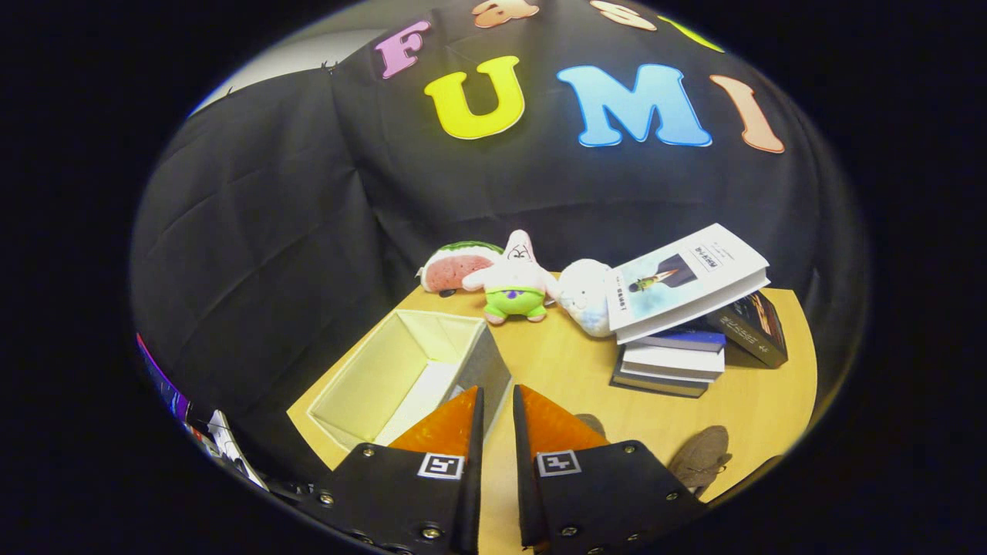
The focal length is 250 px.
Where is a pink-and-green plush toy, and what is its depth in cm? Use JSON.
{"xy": [515, 282], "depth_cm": 51.9}
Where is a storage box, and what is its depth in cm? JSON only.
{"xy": [426, 355], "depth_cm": 49.2}
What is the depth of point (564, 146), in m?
0.558
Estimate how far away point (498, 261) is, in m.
0.609
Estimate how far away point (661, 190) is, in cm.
51.5
